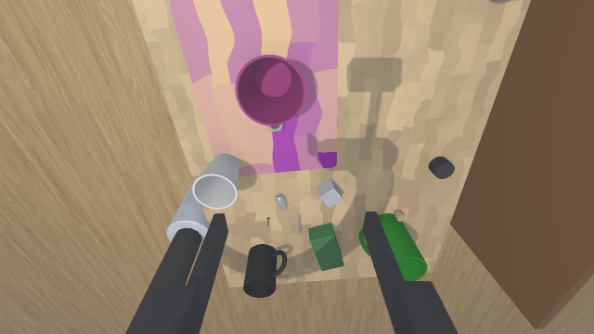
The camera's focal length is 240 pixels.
When the cup at (270, 90) and the plug at (281, 201) are compared by distance to the camera, the closer is the cup.
When point (25, 76) and the block at (329, 193) are compared by distance to the camera, the closer is the block at (329, 193).
When point (368, 283) and the mug at (401, 248) are compared by distance to the camera, the closer is the mug at (401, 248).
